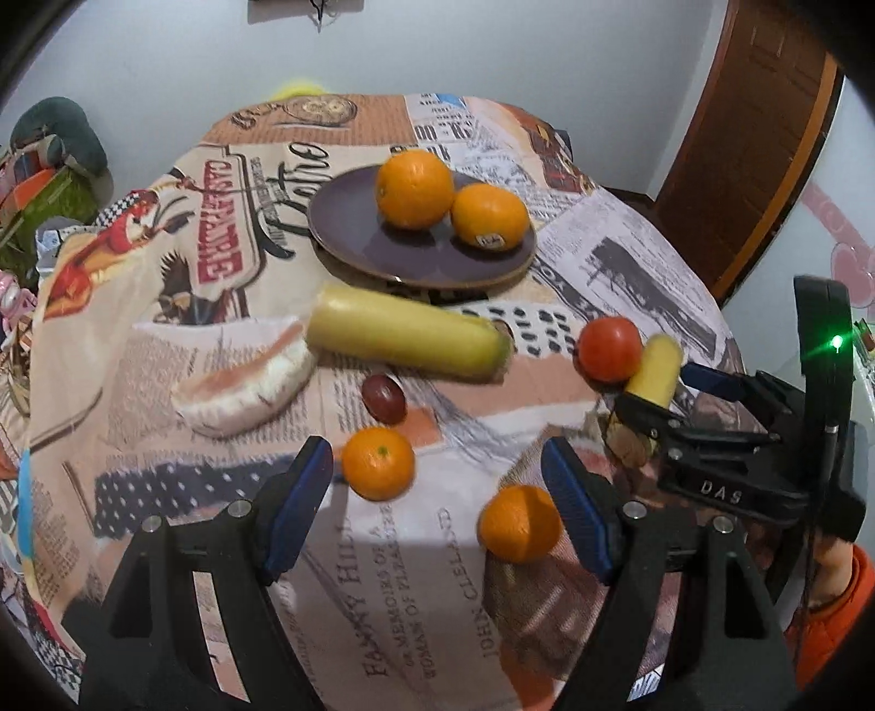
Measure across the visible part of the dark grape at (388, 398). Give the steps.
True size ≈ 2.1 cm
Endpoints: (364, 406), (404, 393)
Size in pixels = √((404 - 364)² + (406 - 393)²) = 42 px
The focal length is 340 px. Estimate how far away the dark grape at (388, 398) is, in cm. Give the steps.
Distance = focal length × true size / size in pixels = 340 × 2.1 / 42 = 17.0 cm
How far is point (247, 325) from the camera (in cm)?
19.2
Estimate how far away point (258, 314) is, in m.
0.197
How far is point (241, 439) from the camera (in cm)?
15.2
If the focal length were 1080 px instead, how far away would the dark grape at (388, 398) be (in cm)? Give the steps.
Distance = focal length × true size / size in pixels = 1080 × 2.1 / 42 = 54.0 cm
